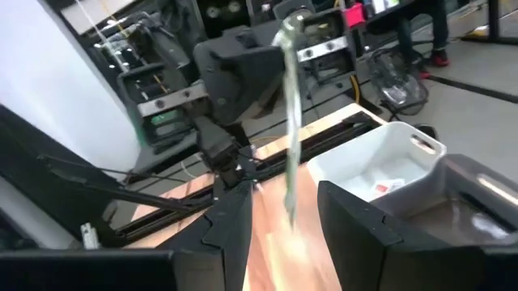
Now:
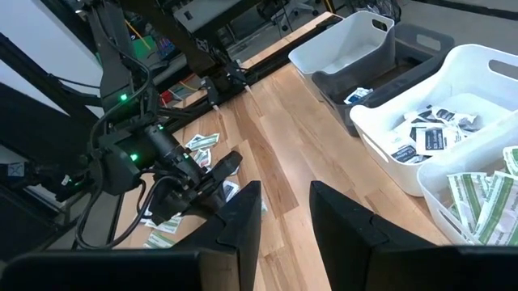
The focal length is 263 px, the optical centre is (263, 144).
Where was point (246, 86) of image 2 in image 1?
[257, 184]
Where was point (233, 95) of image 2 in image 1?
[241, 191]
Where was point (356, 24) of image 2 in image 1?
[392, 136]
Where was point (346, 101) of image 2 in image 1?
hidden
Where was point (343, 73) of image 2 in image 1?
[376, 204]
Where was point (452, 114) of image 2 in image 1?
out of view
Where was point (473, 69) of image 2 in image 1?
out of view
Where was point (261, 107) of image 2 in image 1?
[270, 217]
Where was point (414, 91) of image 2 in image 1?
hidden
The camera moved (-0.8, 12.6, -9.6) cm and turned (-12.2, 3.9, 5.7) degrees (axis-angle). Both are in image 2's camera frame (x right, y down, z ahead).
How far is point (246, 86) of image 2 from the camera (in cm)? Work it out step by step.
Same point in image 1: (257, 184)
Lens distortion: small
Without the rotation = (257, 184) rotated by (12.2, -3.9, -5.7) degrees = (240, 129)
Disparity in y = 129 - 86 = 43 px
Pixels from centre = 129 - 144 = -15 px
Depth = (focal length * move down - pixels from centre * move ahead) / disparity = (263 * 12.6 - (-15) * (-9.6)) / 43 = (3313.8 - 144) / 43 = 3169.8 / 43 = 73.7 cm
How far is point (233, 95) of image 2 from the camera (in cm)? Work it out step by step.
Same point in image 1: (241, 191)
Lens distortion: small
Without the rotation = (241, 191) rotated by (12.2, -3.9, -5.7) degrees = (225, 138)
Disparity in y = 138 - 95 = 43 px
Pixels from centre = 138 - 144 = -6 px
Depth = (focal length * move down - pixels from centre * move ahead) / disparity = (263 * 12.6 - (-6) * (-9.6)) / 43 = (3313.8 - 57.6) / 43 = 3256.2 / 43 = 75.7 cm
